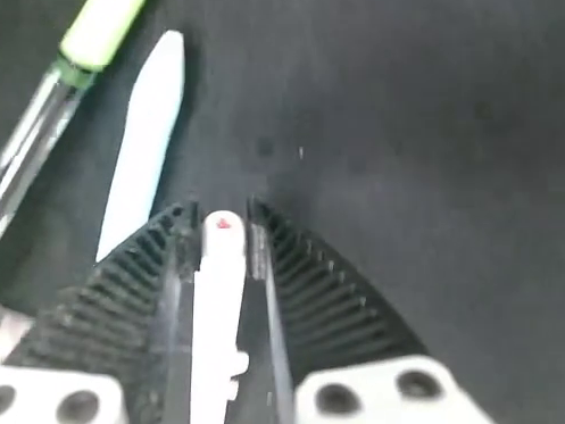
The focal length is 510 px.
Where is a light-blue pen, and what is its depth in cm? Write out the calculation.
Pixel: (146, 139)
Edge pixels: (122, 141), (165, 154)
Size in the image = √((165 − 122)² + (154 − 141)²) = 45 px
Physical size ≈ 1.2 cm
Depth = focal length × physical size ÷ size in the image = 510 × 1.2 ÷ 45 = 13.6 cm
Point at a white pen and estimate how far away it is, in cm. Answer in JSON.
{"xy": [217, 292], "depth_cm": 12.8}
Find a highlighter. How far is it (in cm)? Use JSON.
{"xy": [64, 110], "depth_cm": 13.1}
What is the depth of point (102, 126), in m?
0.139
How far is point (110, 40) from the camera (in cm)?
12.1
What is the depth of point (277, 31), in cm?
12.3
